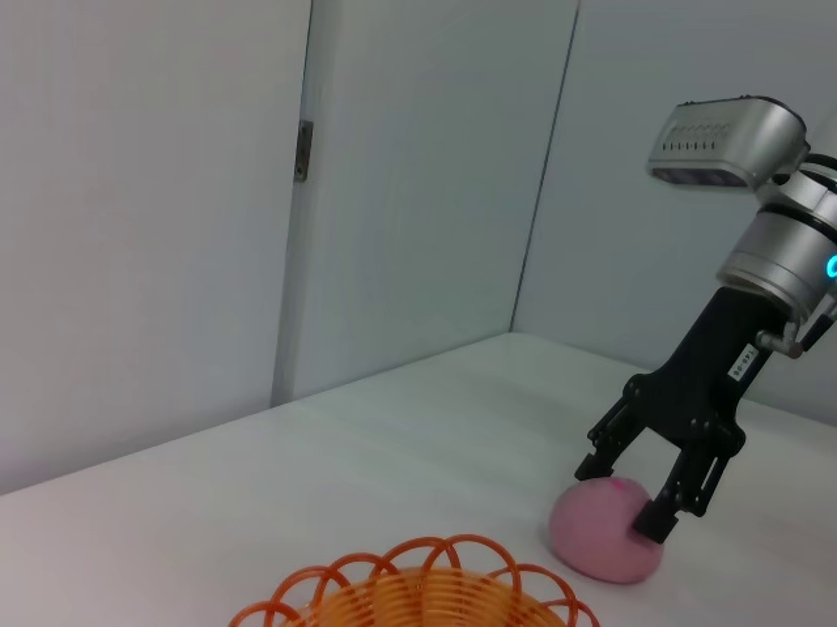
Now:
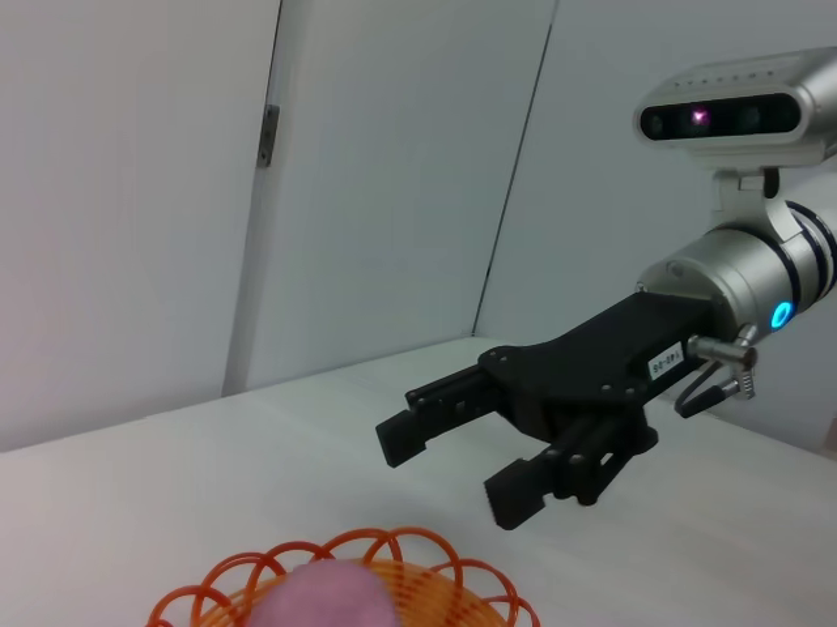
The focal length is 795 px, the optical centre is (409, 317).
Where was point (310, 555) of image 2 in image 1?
[371, 568]
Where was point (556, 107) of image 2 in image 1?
[584, 99]
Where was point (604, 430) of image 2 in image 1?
moved
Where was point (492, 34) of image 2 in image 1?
[517, 32]
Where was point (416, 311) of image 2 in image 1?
[454, 311]
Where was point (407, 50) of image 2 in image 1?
[434, 55]
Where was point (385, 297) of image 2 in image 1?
[423, 299]
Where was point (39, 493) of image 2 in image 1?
[108, 512]
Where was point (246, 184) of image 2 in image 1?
[285, 200]
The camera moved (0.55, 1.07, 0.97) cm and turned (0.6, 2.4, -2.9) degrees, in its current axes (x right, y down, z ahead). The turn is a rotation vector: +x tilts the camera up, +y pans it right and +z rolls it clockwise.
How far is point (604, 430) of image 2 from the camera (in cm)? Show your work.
In image 1: it moved, so can't triangulate
Estimated depth ≈ 31.1 cm
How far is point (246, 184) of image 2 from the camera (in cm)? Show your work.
In image 1: (285, 200)
Lens distortion: small
With the camera's turn undone = (285, 200) rotated by (-0.6, -2.4, 2.9) degrees = (257, 201)
Disparity in y = 201 - 184 = 17 px
Pixels from centre = 201 - 317 = -116 px
Depth = (focal length × move down - pixels from centre × move ahead) / disparity = (795 × 1.07 - (-116) × 0.97) / 17 = (850.65 - (-112.52)) / 17 = 963.17 / 17 = 56.7 cm
